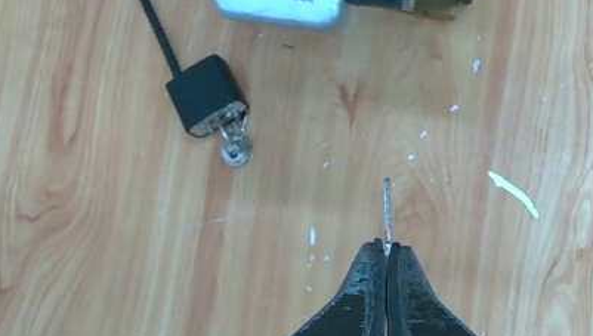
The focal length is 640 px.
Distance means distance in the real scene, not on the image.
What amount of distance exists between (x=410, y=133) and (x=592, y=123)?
0.095m

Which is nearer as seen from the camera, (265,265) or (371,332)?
(371,332)

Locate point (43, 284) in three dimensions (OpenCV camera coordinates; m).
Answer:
(-0.133, 0.063, 0.363)

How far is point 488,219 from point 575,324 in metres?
0.067

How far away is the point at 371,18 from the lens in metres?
0.352

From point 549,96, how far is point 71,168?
26.2 cm

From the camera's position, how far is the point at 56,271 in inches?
14.30

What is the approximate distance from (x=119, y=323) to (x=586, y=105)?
0.886ft

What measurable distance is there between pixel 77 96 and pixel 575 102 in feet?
0.898

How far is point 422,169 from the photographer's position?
33.0cm

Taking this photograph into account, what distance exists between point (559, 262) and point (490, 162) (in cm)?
6.2

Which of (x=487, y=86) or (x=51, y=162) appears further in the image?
(x=51, y=162)

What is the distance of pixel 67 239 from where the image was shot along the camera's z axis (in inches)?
14.39

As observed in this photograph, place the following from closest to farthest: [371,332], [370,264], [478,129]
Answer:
[371,332]
[370,264]
[478,129]

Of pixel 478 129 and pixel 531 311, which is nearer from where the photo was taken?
pixel 531 311

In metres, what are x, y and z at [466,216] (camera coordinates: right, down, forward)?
(0.088, 0.025, 0.320)

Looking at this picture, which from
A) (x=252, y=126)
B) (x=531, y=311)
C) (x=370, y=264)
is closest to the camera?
(x=370, y=264)

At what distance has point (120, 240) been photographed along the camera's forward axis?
1.177 ft

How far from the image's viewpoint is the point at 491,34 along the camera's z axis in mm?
335

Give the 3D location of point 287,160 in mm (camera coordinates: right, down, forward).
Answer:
(-3, -4, 347)

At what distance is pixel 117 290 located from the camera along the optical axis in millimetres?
354

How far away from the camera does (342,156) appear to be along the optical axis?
1.117 ft

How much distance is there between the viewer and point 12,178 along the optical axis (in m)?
0.379
